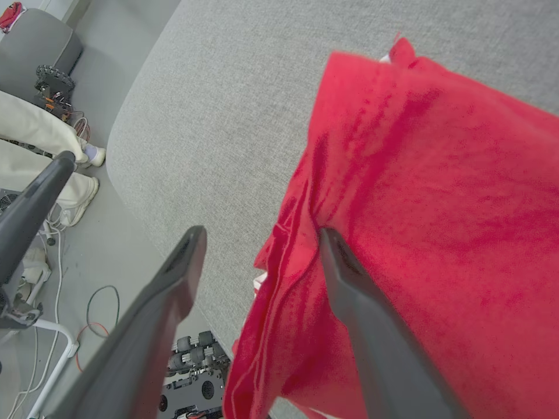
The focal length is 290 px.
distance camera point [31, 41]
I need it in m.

1.509

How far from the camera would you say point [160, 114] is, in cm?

29.6

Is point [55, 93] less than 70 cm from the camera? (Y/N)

N

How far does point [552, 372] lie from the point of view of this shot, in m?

0.106

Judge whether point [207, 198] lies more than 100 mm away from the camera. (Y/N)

Y

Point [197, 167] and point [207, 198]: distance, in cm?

3.4

